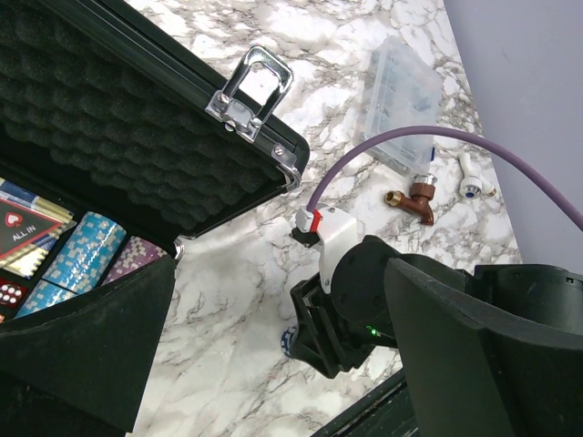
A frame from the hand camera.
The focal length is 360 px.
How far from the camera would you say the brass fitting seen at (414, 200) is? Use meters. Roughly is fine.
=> Estimated at 0.58 m.
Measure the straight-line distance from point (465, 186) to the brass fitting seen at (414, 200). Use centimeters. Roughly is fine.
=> That's roughly 16 cm.
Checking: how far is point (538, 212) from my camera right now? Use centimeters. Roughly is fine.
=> Looks like 74 cm.
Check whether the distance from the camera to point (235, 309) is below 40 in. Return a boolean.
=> True
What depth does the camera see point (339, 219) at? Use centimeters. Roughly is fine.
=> Approximately 33 cm.
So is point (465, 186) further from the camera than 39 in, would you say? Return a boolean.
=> False
